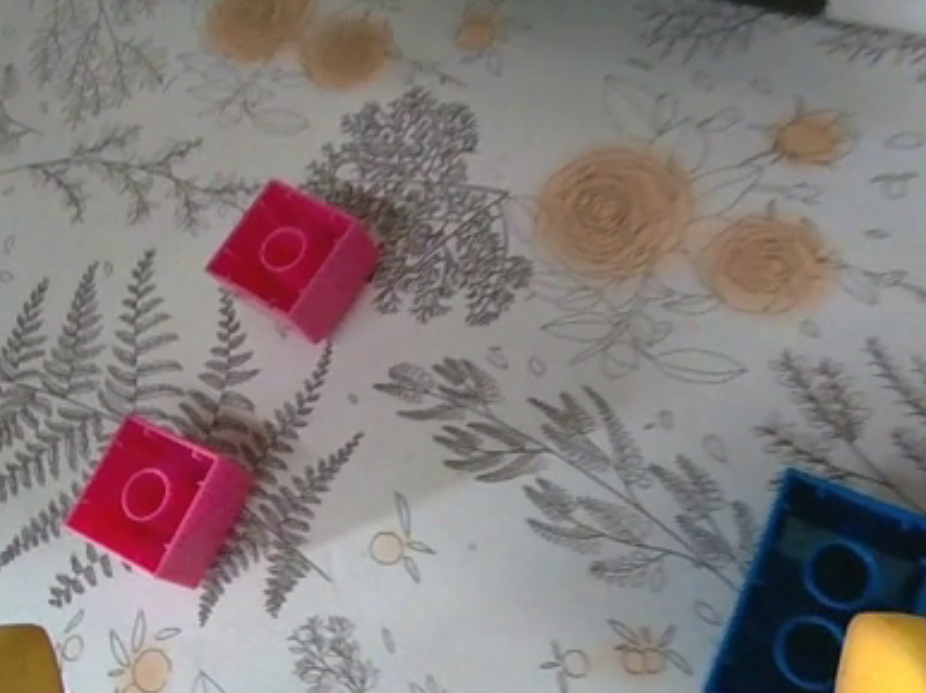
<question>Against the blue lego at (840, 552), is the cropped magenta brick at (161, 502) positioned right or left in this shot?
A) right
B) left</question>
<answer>B) left</answer>
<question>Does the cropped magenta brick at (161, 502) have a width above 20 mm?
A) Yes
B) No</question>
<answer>A) Yes</answer>
